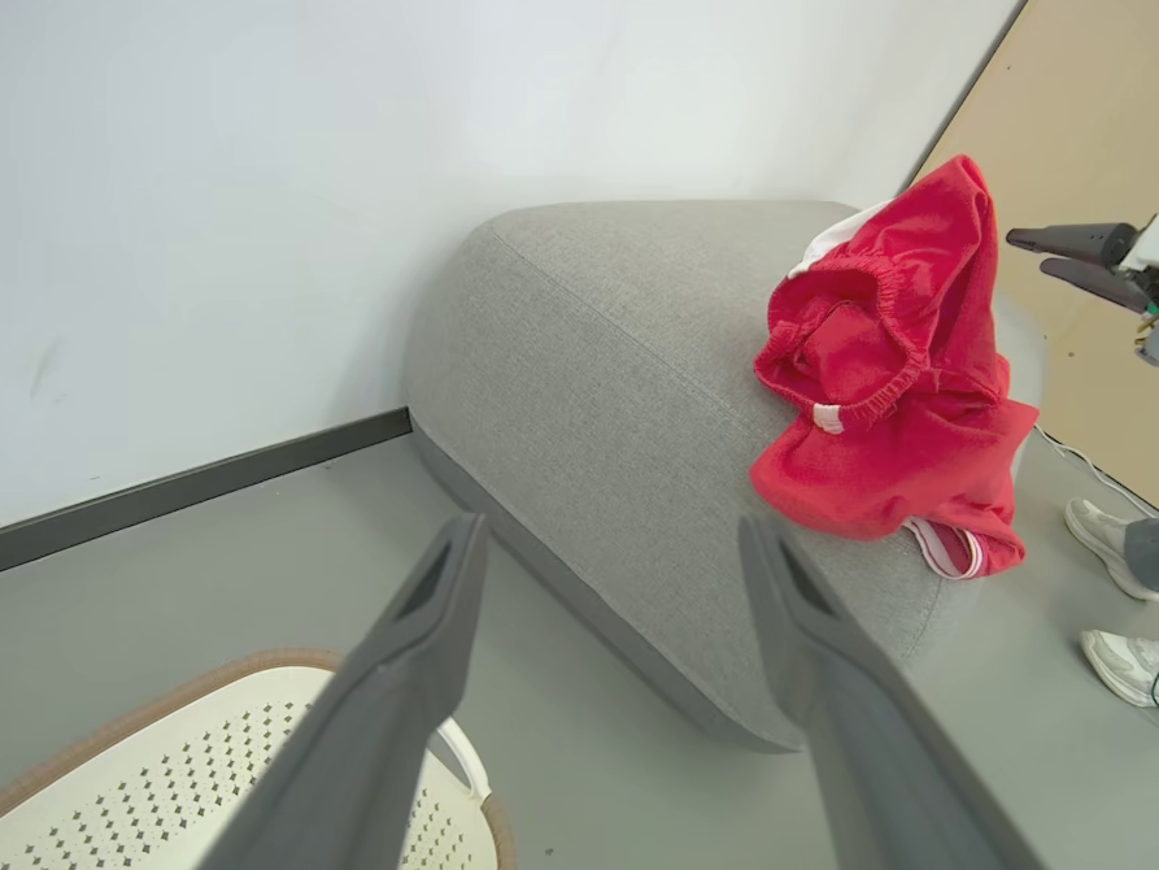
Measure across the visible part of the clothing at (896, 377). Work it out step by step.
Physical size ≈ 22.4 cm
Endpoints: (889, 533), (905, 192)
Apparent size = √((905 - 889)² + (533 - 192)²) = 341 px
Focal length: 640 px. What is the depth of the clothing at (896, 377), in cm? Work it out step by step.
Distance from the camera = focal length × physical size / apparent size = 640 × 22.4 / 341 = 42.0 cm
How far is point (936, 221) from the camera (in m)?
0.405
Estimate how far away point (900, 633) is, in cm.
45.5
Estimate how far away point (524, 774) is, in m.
0.548
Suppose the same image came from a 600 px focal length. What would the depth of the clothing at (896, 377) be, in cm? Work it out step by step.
Distance from the camera = focal length × physical size / apparent size = 600 × 22.4 / 341 = 39.4 cm
